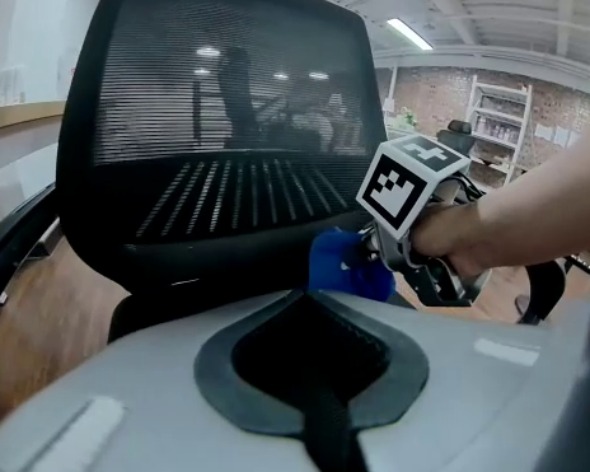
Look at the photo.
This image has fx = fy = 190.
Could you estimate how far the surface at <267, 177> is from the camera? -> roughly 10.2 in
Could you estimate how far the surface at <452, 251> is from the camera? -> roughly 5.5 in
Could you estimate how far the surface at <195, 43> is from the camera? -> roughly 6.1 in
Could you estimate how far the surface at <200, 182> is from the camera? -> roughly 8.7 in
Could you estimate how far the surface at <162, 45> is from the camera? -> roughly 5.4 in
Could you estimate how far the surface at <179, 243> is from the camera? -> roughly 9.7 in
